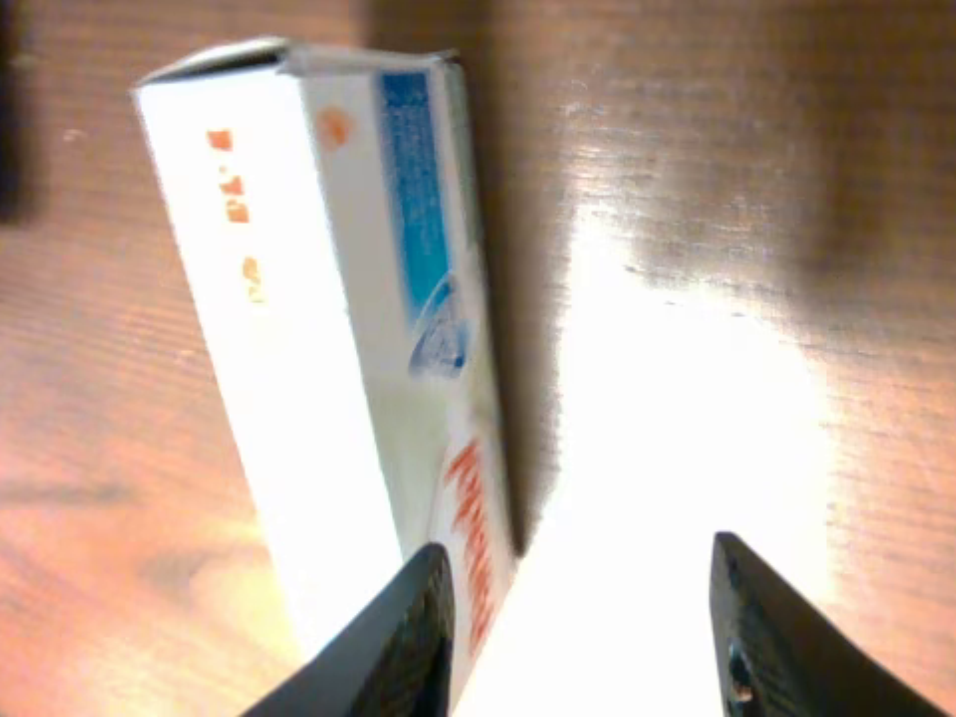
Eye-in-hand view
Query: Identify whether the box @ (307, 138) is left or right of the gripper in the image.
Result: Left
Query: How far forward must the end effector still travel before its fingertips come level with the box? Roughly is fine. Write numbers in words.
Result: Nine millimetres
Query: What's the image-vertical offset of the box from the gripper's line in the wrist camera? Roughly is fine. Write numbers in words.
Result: Up: sixty-three millimetres
